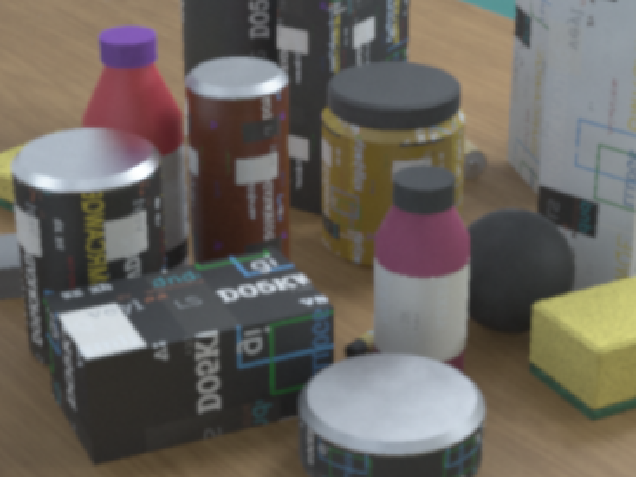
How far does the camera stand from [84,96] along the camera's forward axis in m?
1.178

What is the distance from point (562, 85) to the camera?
846 mm

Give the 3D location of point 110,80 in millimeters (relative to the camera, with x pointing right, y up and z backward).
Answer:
(-108, 82, -837)

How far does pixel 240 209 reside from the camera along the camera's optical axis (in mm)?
834

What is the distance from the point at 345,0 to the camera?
0.935m

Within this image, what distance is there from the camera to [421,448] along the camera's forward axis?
27.42 inches

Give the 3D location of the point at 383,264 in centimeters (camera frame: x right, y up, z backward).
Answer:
(3.2, -1.3, -78.4)

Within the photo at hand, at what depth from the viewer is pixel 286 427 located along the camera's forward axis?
77.1 cm

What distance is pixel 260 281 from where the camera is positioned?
2.572ft

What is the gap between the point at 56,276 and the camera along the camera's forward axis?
786 millimetres

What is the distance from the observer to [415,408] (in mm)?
721
